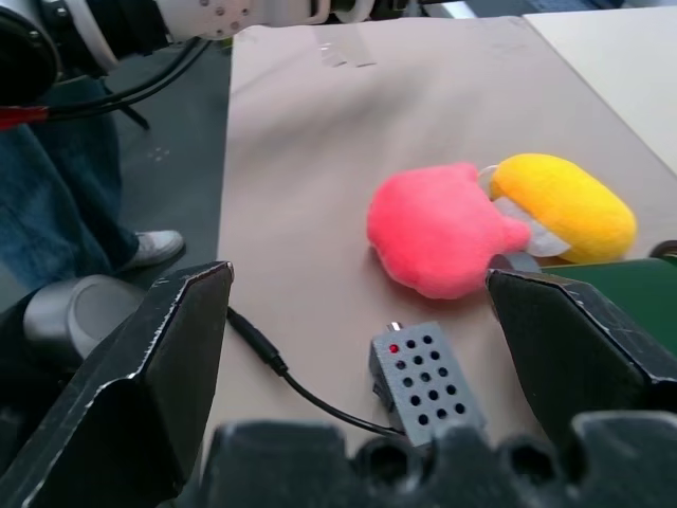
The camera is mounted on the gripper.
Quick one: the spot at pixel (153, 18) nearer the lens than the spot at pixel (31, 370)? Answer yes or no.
yes
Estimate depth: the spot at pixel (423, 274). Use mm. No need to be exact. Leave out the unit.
248
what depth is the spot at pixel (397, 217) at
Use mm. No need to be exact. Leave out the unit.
265
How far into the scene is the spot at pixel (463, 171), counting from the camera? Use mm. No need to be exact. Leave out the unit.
282
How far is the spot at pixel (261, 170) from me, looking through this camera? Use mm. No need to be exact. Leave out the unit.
357
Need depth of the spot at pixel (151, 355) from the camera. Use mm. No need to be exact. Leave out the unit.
60
